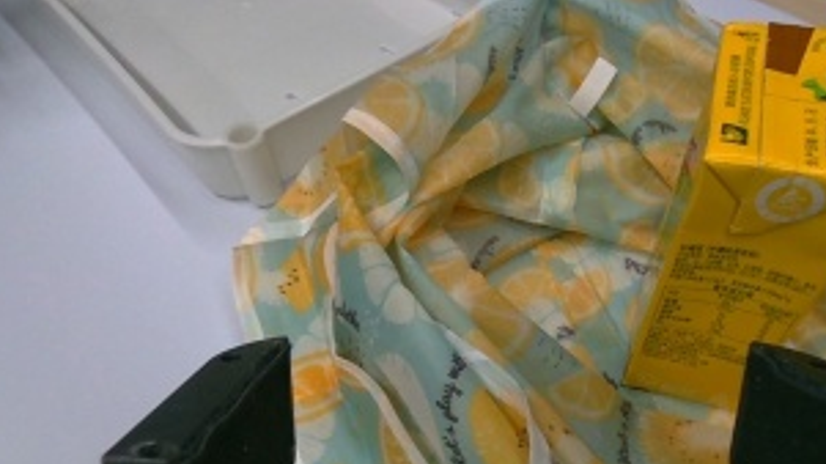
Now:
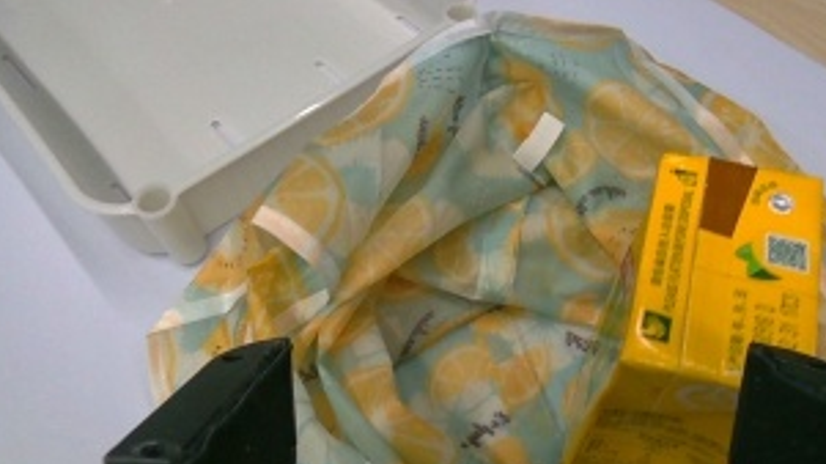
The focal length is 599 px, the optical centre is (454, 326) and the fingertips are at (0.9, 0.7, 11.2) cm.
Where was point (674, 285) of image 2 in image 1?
[747, 107]
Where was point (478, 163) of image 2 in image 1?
[539, 100]
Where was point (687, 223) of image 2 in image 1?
[753, 67]
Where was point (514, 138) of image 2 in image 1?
[569, 87]
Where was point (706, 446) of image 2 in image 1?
[782, 285]
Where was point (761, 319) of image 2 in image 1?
out of view
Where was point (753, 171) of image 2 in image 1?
[810, 30]
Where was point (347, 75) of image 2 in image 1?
[410, 49]
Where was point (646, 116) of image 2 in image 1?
[694, 54]
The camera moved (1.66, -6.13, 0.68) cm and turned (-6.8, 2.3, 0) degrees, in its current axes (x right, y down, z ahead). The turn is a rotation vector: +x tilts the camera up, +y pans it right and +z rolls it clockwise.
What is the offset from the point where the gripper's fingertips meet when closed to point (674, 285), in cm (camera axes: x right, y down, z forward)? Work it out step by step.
Match in image 1: (747, 107)
Lens distortion: small
Without the rotation = (747, 107) rotated by (6.8, -2.3, 0) degrees = (732, 28)
Disparity in y = 28 - 285 = -257 px
Pixels from centre = 28 - 326 = -298 px
Depth = (focal length × move down - pixels from centre × move ahead) / disparity = (599 × (-6.13) - (-298) × 0.68) / (-257) = (-3671.87 - (-202.64)) / (-257) = -3469.23 / (-257) = 13.5 cm
Right of the camera = (x - centre x) × depth / focal length = (674 - 454) × 13.5 / 599 = 5.0 cm
Down from the camera = (y - centre y) × depth / focal length = (285 - 326) × 13.5 / 599 = -0.9 cm
Offset = (right, down, depth) - fingertips = (5.0, -0.9, 13.5) - (0.9, 0.7, 11.2) = (4.1, -1.6, 2.3) cm
If I closed now, would that point be between the fingertips? no
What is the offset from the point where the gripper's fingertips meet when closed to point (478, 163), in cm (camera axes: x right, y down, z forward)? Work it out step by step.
Match in image 1: (539, 100)
Lens distortion: small
Without the rotation = (539, 100) rotated by (6.8, -2.3, 0) degrees = (519, 16)
Disparity in y = 16 - 163 = -147 px
Pixels from centre = 16 - 326 = -310 px
Depth = (focal length × move down - pixels from centre × move ahead) / disparity = (599 × (-6.13) - (-310) × 0.68) / (-147) = (-3671.87 - (-210.8)) / (-147) = -3461.07 / (-147) = 23.5 cm
Right of the camera = (x - centre x) × depth / focal length = (478 - 454) × 23.5 / 599 = 0.9 cm
Down from the camera = (y - centre y) × depth / focal length = (163 - 326) × 23.5 / 599 = -6.4 cm
Offset = (right, down, depth) - fingertips = (0.9, -6.4, 23.5) - (0.9, 0.7, 11.2) = (0.0, -7.1, 12.3) cm
If I closed now, would that point be between the fingertips? no
